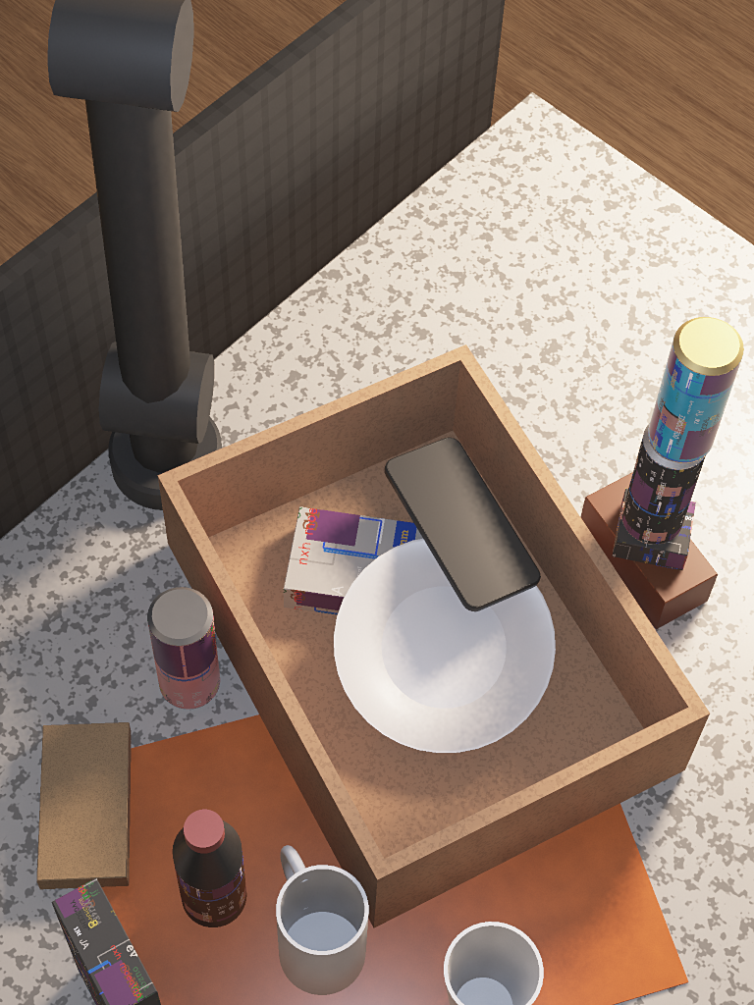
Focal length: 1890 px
- line length the can at (185, 647) to the bottle at (209, 870): 0.19m
- viewer distance to the phone at (461, 524): 1.63m
- which farther point (730, 566) vs the bottle at (209, 870): point (730, 566)
